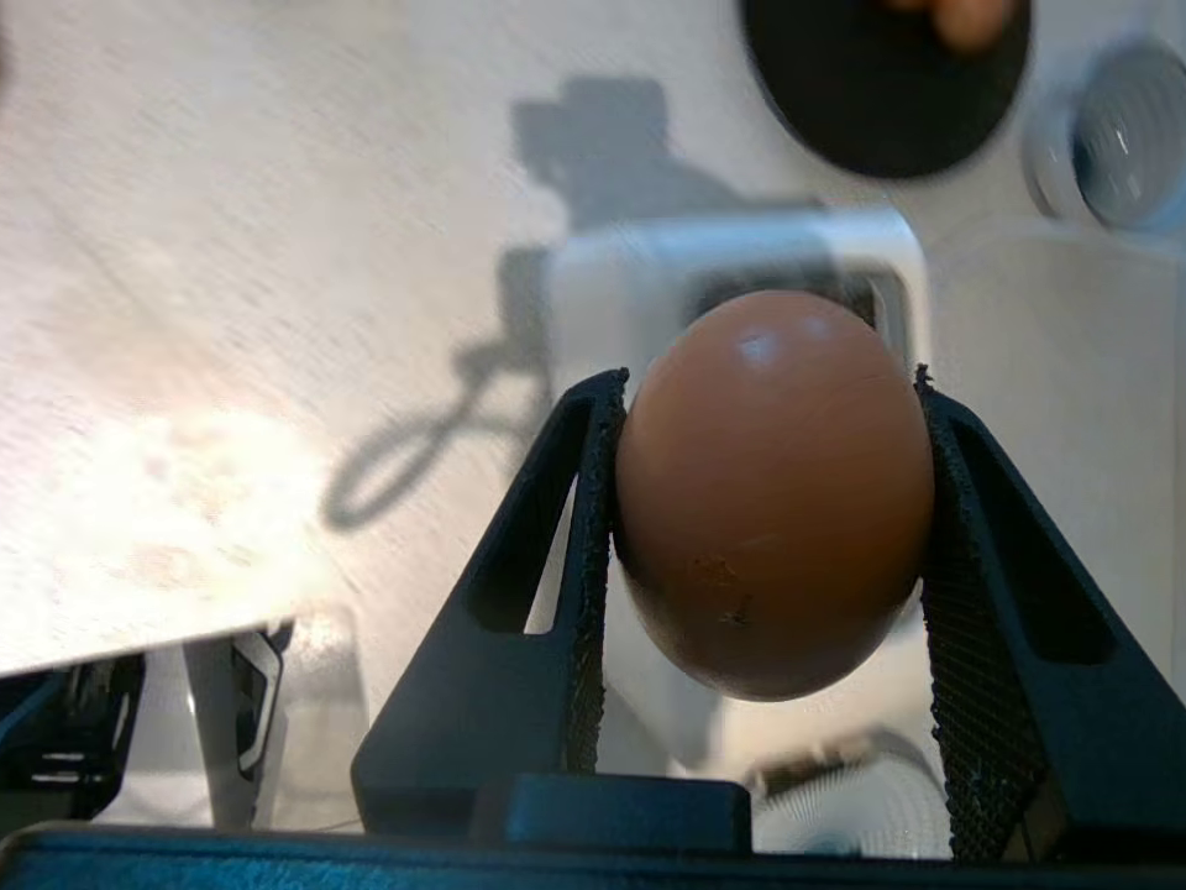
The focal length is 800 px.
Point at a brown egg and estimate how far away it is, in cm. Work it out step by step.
Pixel: (776, 455)
Edges: (618, 495), (932, 495)
Size in the image = 932 - 618 = 314 px
True size ~ 3.9 cm
Distance = focal length * true size / size in the image = 800 * 3.9 / 314 = 9.9 cm
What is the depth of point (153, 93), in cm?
32.8
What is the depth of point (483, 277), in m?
0.395
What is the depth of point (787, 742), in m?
0.449
